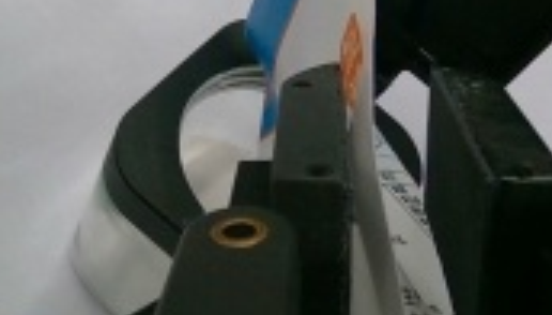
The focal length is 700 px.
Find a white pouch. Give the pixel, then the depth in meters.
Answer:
(345, 33), 0.121 meters

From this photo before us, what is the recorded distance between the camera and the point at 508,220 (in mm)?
77

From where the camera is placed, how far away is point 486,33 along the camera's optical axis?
192mm

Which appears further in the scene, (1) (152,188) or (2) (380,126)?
(2) (380,126)

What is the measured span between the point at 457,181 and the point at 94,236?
14.9 cm

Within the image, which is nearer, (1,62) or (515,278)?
(515,278)

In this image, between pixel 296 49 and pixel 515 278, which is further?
pixel 296 49

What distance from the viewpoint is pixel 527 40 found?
18.7 cm

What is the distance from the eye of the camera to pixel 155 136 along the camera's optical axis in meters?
0.174

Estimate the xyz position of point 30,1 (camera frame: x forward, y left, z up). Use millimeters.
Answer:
(275, 95, 61)

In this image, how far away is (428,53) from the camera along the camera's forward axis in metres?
0.204

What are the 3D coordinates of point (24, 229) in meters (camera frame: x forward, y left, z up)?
(0.235, 0.082, -0.023)

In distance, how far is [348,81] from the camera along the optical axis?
4.50 inches

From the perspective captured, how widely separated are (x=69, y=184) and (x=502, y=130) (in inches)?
7.44

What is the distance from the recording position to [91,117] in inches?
10.33

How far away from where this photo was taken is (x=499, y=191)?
7.6 centimetres

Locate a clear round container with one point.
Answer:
(165,197)
